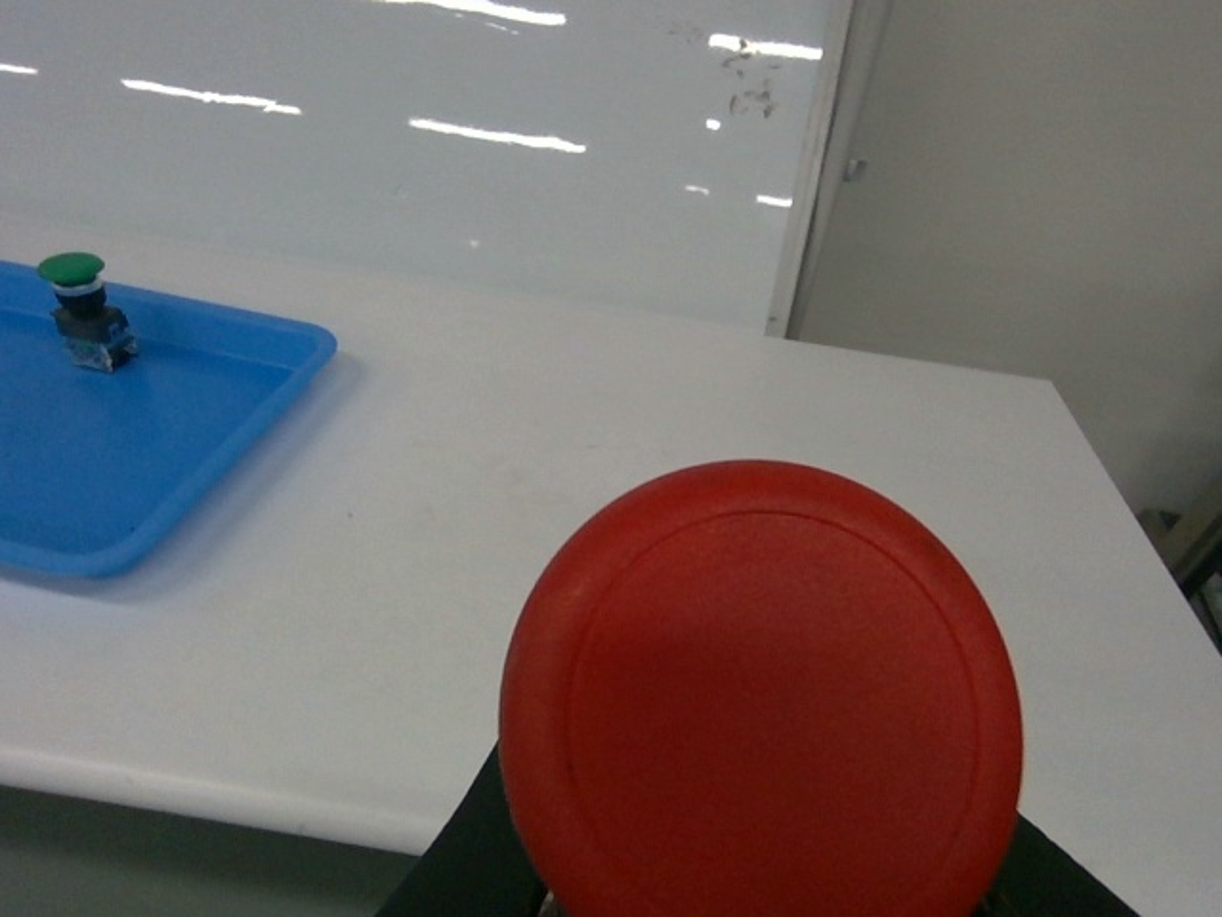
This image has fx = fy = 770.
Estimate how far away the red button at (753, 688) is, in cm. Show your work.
Actual size ≈ 4.3 cm
Endpoints: (501, 688), (1016, 688)
Size in pixels = 1016 − 501 = 515 px
Distance = focal length × actual size ÷ size in pixels = 770 × 4.3 ÷ 515 = 6.4 cm
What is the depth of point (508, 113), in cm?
65.2
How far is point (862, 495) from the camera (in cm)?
6.6
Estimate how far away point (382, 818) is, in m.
0.327
